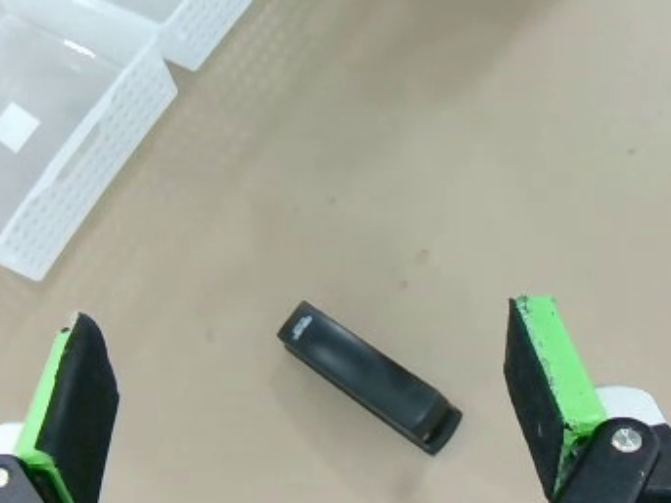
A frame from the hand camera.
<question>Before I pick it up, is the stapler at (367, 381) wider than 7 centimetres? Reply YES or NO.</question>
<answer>NO</answer>
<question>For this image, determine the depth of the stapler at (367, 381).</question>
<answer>Its depth is about 38.9 centimetres.</answer>
